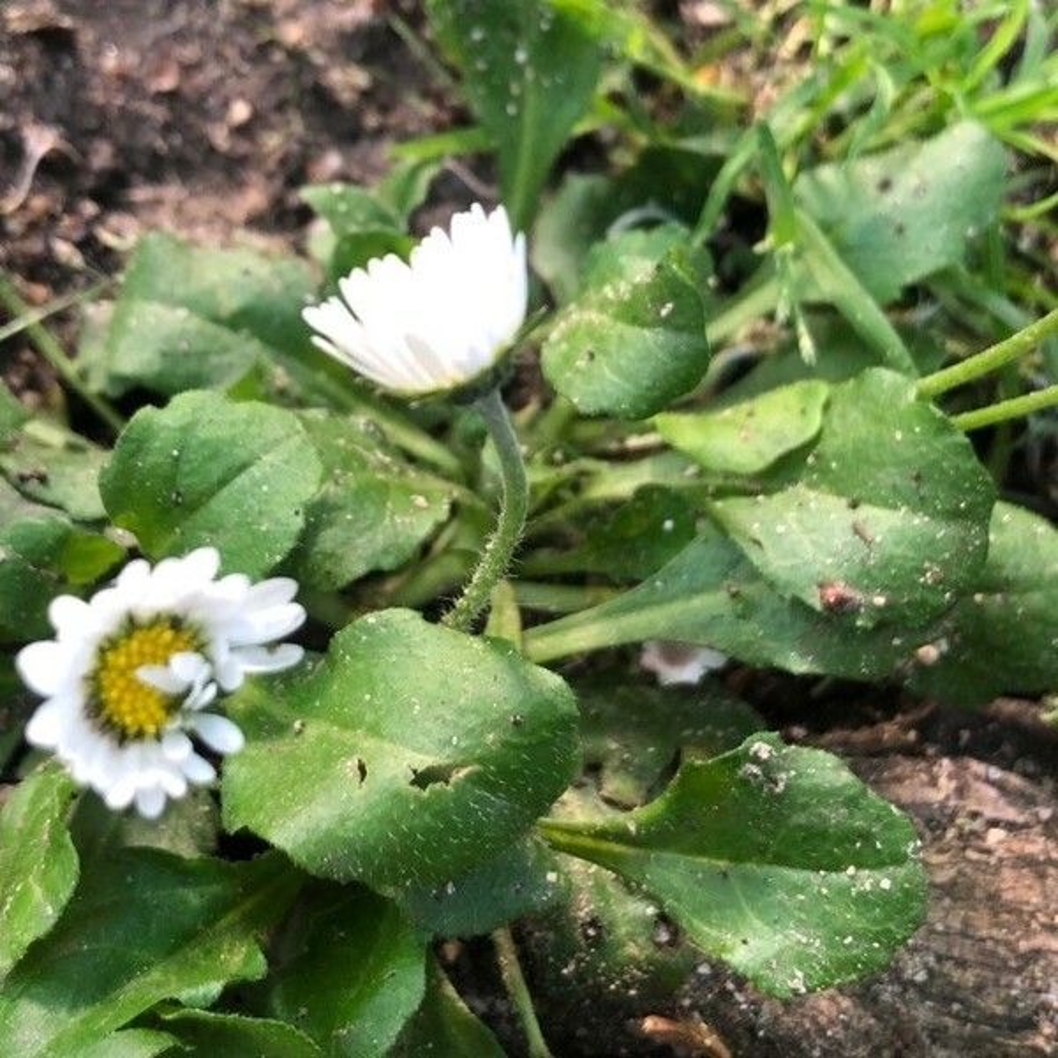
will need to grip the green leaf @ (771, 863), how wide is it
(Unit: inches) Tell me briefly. Around 0.7 inches across.
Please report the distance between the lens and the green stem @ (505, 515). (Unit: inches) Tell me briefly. About 6.7 inches.
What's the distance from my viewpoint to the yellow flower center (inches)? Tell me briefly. Close to 6.6 inches.
